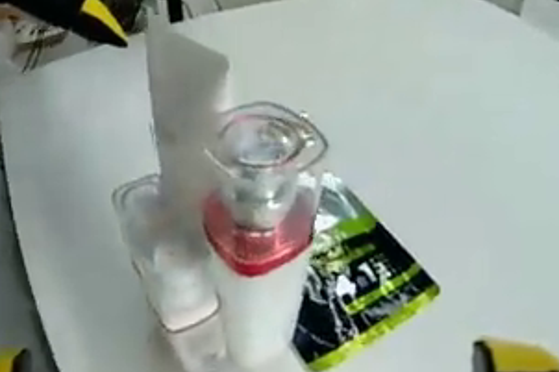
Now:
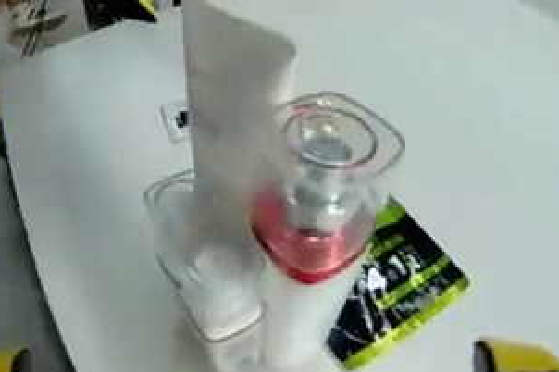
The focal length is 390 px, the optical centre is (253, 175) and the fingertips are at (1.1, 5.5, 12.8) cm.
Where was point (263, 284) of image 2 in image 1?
[214, 277]
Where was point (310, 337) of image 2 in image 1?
[272, 336]
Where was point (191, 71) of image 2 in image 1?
[153, 86]
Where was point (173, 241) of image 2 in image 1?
[136, 239]
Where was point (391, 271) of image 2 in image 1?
[361, 278]
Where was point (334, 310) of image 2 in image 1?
[293, 310]
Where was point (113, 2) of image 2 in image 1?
[83, 27]
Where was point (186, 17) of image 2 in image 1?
[148, 39]
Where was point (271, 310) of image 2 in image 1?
[227, 304]
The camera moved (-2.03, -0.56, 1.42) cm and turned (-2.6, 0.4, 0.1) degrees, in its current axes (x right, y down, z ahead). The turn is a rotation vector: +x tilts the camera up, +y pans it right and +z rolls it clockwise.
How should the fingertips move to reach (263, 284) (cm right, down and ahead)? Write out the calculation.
Match in image 1: (214, 277)
Lens distortion: small
Without the rotation = (214, 277) rotated by (2.6, -0.4, -0.1) degrees = (212, 258)
Shift in x = 212 - 263 = -51 px
Pixels from centre = 212 - 253 = -41 px
Depth = (focal length · move right - pixels from centre · move ahead) / shift = (390 · (-2.03) - (-41) · 1.42) / (-51) = (-791.7 - (-58.22)) / (-51) = -733.48 / (-51) = 14.4 cm
Right of the camera = (x - centre x) · depth / focal length = (263 - 253) · 14.4 / 390 = 0.4 cm
Down from the camera = (y - centre y) · depth / focal length = (284 - 175) · 14.4 / 390 = 4.0 cm
From the fingertips = (right, down, depth) - fingertips = (0.4, 4.0, 14.4) - (1.1, 5.5, 12.8) = (-0.7, -1.5, 1.6) cm
Would the fingertips close on that exact spot? no
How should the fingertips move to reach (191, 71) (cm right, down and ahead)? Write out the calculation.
Match in image 1: (153, 86)
Lens distortion: too large to triangulate
Depth ≈ 14.5 cm
Right of the camera ≈ -2.4 cm
Down from the camera ≈ -4.0 cm
From the fingertips = (right, down, depth) - fingertips = (-2.4, -4.0, 14.5) - (1.1, 5.5, 12.8) = (-3.5, -9.5, 1.7) cm
Would the fingertips close on that exact spot? no
